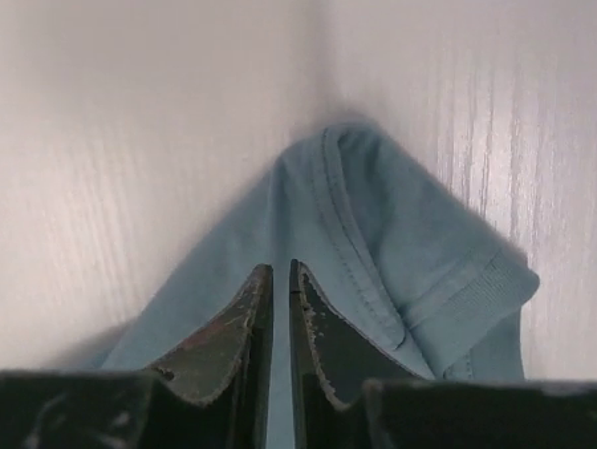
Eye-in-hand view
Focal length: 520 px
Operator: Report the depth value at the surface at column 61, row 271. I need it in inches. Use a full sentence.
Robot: The distance between the lens and the surface at column 61, row 271 is 8.3 inches.
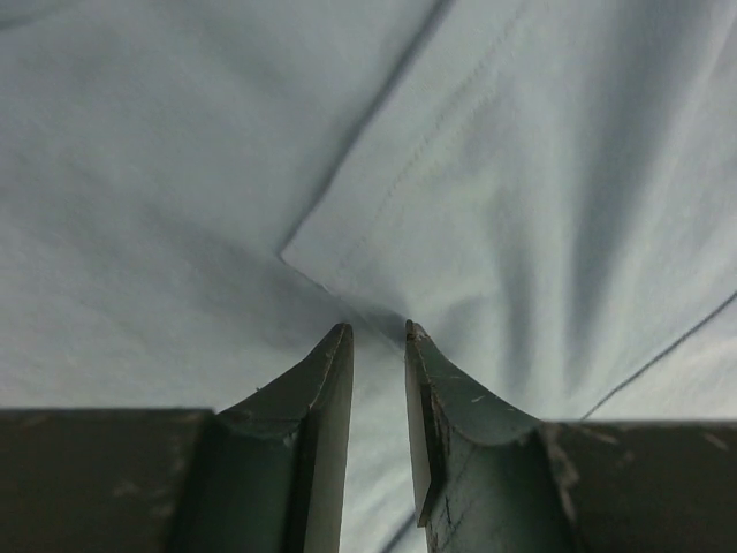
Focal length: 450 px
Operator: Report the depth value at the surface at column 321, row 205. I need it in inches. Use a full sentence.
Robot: The distance between the lens and the surface at column 321, row 205 is 5.2 inches.
